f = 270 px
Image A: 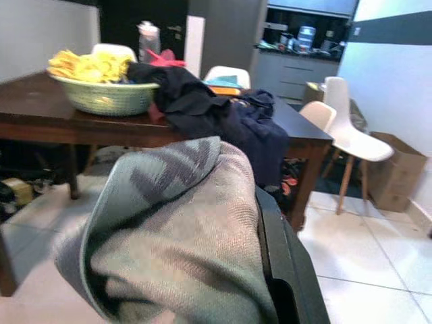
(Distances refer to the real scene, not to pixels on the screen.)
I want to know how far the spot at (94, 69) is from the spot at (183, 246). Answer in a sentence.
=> My estimate is 29 inches.
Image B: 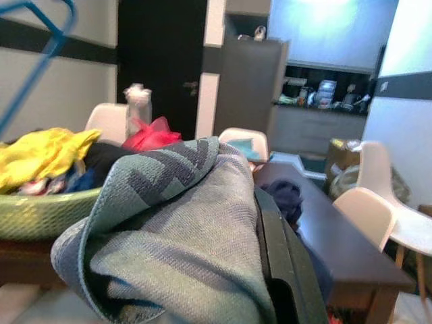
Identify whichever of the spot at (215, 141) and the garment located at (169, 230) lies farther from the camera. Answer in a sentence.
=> It would be the spot at (215, 141).
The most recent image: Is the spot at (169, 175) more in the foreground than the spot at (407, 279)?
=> yes
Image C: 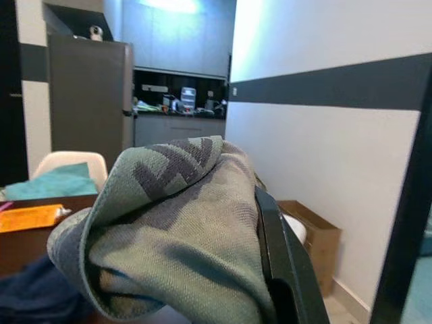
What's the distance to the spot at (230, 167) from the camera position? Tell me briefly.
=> Around 4 inches.
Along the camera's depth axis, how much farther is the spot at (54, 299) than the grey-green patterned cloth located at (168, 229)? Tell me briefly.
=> Approximately 9 inches.
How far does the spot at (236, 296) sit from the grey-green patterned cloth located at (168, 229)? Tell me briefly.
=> Best guess: 1 inch.
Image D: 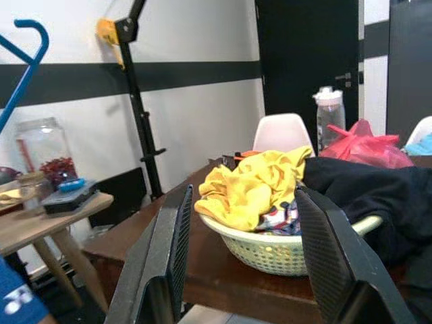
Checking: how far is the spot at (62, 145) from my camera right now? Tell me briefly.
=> Approximately 30 inches.
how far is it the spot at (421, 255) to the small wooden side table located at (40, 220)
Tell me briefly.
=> About 30 inches.
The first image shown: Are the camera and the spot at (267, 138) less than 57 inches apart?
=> yes
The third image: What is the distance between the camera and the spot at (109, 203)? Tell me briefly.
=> 3 inches.
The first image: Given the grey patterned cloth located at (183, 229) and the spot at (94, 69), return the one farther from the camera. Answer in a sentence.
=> The spot at (94, 69) is more distant.
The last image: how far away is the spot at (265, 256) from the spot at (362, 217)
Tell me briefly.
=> Close to 5 inches.
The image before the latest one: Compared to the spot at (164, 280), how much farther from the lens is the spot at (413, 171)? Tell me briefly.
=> 37 inches farther.
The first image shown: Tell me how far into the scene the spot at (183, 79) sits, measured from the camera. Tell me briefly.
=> 27 inches or so.
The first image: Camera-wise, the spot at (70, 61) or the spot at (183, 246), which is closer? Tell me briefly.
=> The spot at (183, 246), I think.
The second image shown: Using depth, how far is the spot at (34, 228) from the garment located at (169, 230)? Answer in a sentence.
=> They're about 16 inches apart.
